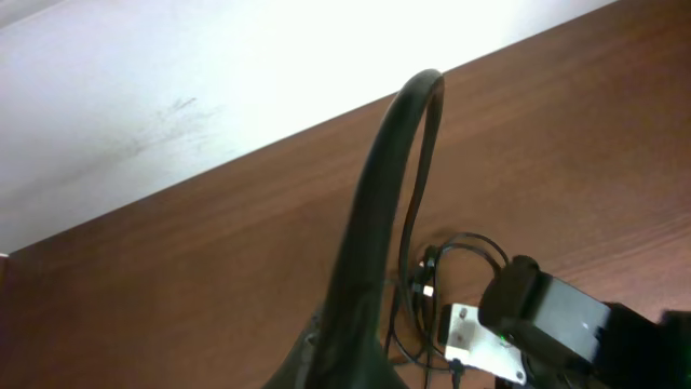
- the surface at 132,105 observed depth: 51.5 centimeters.
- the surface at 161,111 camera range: 54.3 centimeters.
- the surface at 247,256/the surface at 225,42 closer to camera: The surface at 225,42.
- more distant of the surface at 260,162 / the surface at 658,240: The surface at 260,162.
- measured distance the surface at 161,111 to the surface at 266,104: 16.4 centimeters.
